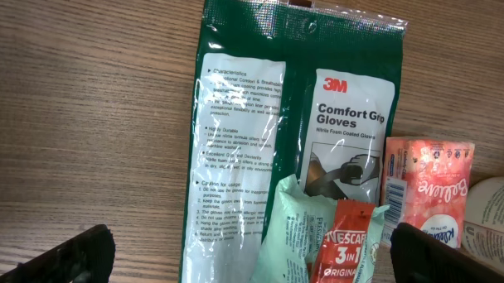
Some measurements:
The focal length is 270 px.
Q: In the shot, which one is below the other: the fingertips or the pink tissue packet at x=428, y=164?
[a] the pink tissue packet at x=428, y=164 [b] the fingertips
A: b
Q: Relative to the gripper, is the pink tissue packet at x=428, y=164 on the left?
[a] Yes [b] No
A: b
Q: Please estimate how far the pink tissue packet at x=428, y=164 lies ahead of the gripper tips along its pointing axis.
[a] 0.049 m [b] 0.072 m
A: b
